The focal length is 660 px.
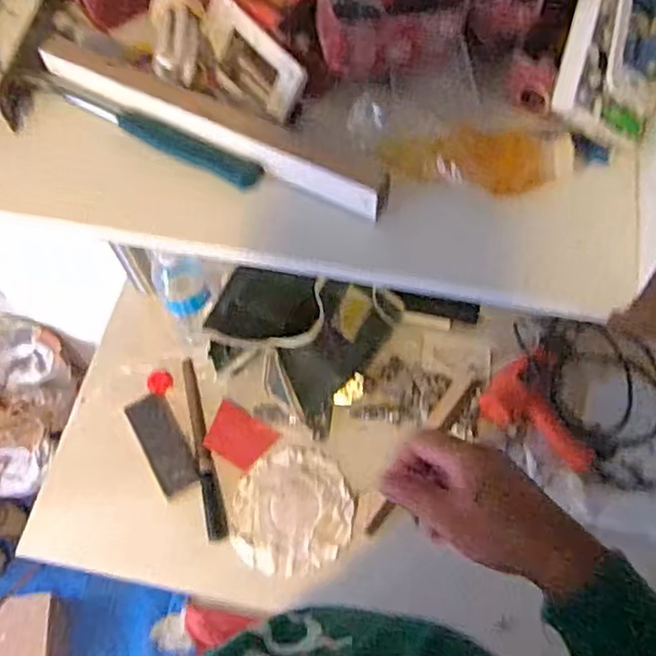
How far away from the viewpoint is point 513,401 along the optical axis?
1059mm

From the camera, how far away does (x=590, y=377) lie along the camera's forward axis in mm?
1082

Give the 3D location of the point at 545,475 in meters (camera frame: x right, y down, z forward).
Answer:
(0.337, 0.229, 1.021)

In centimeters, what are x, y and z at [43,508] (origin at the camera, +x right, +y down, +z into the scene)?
(-45.1, 28.6, 104.4)

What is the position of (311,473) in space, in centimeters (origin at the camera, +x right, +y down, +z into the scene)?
(-2.6, 23.0, 104.1)

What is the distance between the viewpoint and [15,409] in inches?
71.06

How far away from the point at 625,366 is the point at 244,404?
637 mm

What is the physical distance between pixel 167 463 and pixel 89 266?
892 mm

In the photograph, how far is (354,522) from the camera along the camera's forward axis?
3.297 feet

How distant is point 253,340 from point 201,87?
1.664 ft

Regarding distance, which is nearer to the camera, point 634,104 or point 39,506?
point 634,104

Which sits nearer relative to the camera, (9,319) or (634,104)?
(634,104)

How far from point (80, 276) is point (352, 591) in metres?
1.18

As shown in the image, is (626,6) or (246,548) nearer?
(626,6)

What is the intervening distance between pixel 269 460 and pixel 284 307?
25.2cm

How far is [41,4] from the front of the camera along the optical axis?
578mm

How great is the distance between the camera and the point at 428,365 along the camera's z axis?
1.10 m

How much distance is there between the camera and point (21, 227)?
1.65 meters

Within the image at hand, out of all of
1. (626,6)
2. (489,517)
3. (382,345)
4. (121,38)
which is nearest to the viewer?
(489,517)

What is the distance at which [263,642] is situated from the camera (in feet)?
1.19

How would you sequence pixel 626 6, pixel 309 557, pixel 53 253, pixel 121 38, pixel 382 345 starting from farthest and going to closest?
pixel 53 253, pixel 382 345, pixel 309 557, pixel 121 38, pixel 626 6

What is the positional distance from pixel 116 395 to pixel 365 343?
430 mm

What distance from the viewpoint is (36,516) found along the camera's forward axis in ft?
3.41
